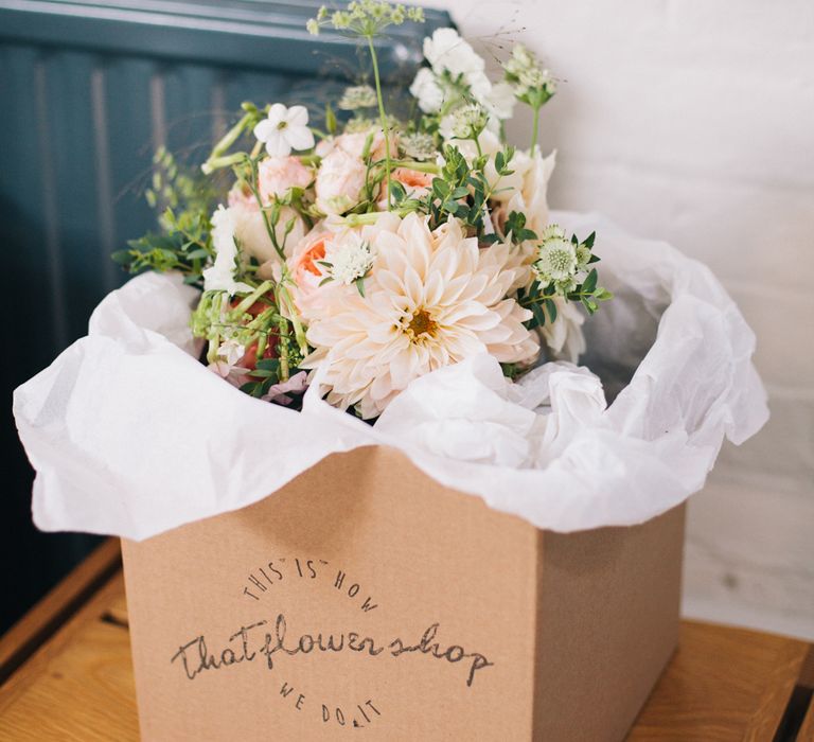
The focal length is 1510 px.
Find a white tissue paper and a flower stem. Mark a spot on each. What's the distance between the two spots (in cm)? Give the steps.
White tissue paper: at (448, 420), depth: about 71.4 cm
Flower stem: at (383, 119), depth: about 77.0 cm
Difference across the image: about 15.6 cm
Depth difference = 77.0 - 71.4 = 5.6 cm
Distance = sqrt(difference across the image^2 + depth difference^2) = sqrt(15.6^2 + 5.6^2) = 16.6 cm
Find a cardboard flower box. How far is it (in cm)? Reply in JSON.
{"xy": [395, 617], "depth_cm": 73.3}
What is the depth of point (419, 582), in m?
0.722
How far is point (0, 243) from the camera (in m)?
1.078
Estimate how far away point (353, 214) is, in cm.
77.8
